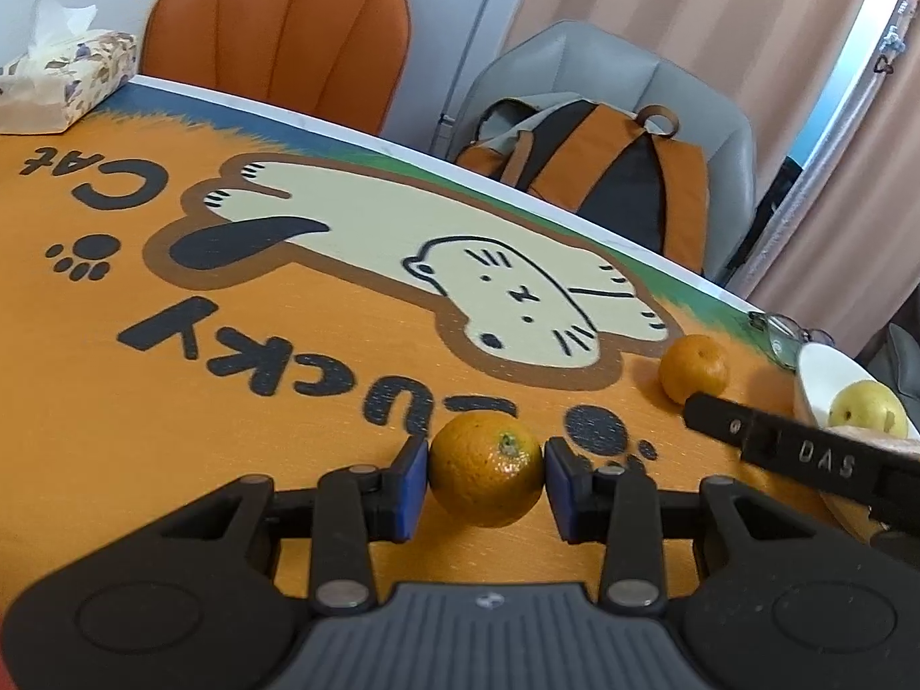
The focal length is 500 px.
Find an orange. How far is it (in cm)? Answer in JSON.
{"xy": [487, 468], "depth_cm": 13.2}
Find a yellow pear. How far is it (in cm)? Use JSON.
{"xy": [868, 405], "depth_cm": 26.8}
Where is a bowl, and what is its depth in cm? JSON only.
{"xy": [824, 369], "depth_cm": 33.0}
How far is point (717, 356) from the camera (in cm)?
26.2
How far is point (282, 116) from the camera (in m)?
0.378
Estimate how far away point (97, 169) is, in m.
0.239
